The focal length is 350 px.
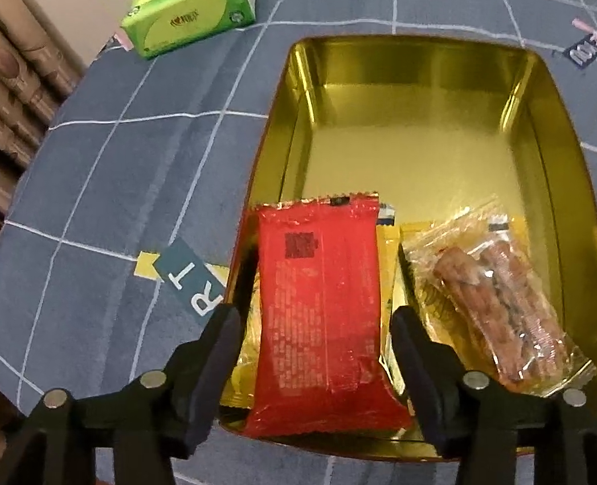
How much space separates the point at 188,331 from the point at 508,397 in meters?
0.17

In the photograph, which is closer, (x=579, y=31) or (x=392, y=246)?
(x=392, y=246)

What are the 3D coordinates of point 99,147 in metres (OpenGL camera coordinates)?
(-0.190, 0.086, -0.285)

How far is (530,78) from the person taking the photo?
7.28 inches

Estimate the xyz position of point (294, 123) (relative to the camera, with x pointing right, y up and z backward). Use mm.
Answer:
(-3, 79, -223)

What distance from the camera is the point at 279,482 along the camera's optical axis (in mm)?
155

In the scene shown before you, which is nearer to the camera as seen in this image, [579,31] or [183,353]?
[183,353]

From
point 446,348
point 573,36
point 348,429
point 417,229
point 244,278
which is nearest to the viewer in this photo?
point 446,348

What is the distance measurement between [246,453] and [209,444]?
0.02m

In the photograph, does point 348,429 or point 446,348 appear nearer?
point 446,348

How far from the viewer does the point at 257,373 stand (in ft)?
0.44

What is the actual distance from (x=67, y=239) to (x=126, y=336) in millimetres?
114

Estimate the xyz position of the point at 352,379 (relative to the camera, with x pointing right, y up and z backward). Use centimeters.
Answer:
(2.0, -5.2, -12.4)

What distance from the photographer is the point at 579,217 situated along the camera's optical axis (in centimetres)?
14.4

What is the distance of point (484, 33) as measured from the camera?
0.809ft

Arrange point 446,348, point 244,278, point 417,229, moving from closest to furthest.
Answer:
point 446,348 → point 244,278 → point 417,229

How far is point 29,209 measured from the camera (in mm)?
280

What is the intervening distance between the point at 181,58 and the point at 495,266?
33.7 cm

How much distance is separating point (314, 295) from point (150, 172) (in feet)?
0.60

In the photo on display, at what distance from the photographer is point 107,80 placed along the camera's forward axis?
334mm

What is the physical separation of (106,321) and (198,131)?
16.0cm

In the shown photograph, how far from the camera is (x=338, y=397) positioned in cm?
12.1

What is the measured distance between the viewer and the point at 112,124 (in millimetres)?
294
